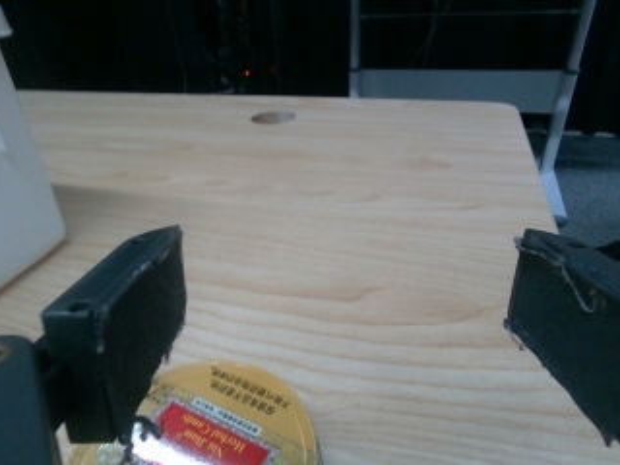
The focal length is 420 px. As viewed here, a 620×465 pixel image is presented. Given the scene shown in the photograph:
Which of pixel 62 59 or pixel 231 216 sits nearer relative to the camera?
pixel 231 216

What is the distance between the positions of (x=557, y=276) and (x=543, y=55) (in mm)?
2067

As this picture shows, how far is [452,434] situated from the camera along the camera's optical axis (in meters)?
0.15

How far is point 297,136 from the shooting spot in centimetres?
40.8

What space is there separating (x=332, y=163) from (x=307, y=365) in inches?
8.26

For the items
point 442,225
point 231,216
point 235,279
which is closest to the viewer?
point 235,279

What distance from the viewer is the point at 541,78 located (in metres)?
1.50

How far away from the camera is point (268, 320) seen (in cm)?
19.6

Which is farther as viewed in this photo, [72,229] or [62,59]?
[62,59]

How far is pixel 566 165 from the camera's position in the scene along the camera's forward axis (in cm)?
186.4

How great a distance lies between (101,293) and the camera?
6.8cm

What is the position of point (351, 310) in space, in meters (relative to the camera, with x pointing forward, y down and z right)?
(0.200, 0.037, 0.020)

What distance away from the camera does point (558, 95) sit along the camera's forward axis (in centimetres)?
150.9

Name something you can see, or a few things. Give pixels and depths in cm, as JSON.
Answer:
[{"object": "round tin", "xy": [206, 423], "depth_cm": 12.7}]

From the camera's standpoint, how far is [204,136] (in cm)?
42.2

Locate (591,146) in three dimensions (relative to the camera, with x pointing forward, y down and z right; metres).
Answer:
(2.029, -0.416, 1.357)
